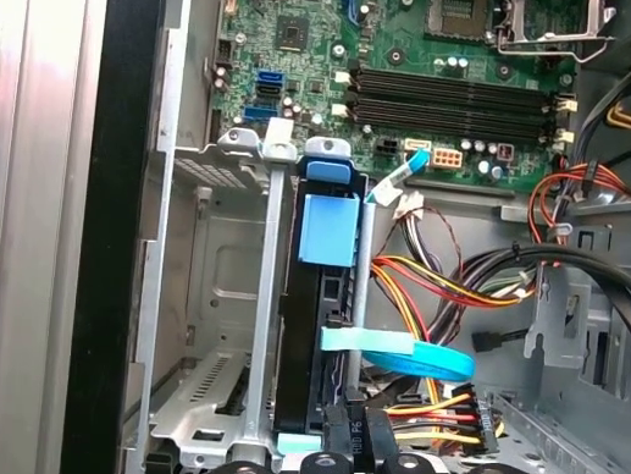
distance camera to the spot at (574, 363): 290mm
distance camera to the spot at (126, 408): 173mm
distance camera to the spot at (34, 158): 347mm
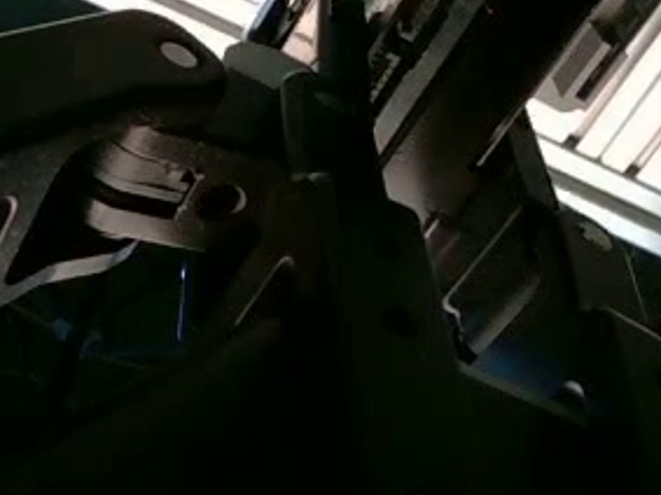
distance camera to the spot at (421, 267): 94mm
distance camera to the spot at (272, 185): 116mm
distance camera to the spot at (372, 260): 92mm
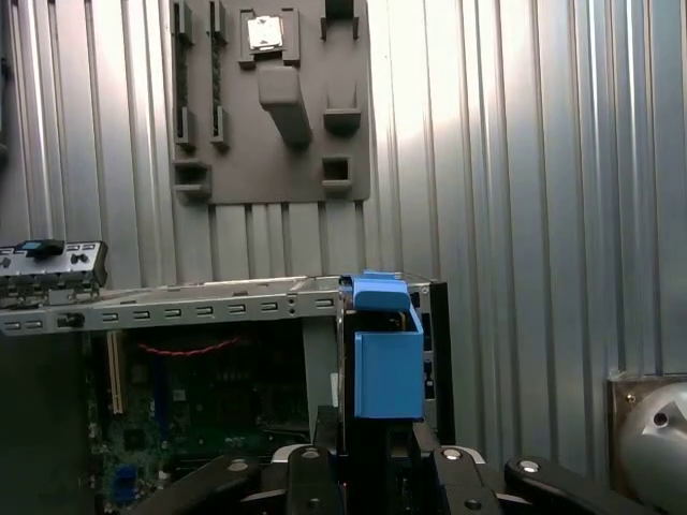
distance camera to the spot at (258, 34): 432mm
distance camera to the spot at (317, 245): 457mm
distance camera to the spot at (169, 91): 454mm
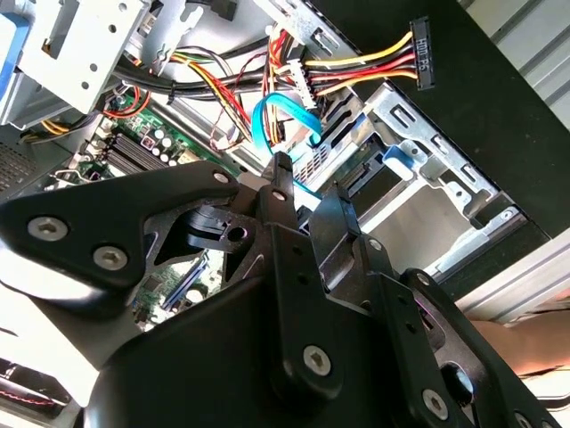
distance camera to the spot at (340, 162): 194mm
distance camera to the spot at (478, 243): 191mm
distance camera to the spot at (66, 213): 71mm
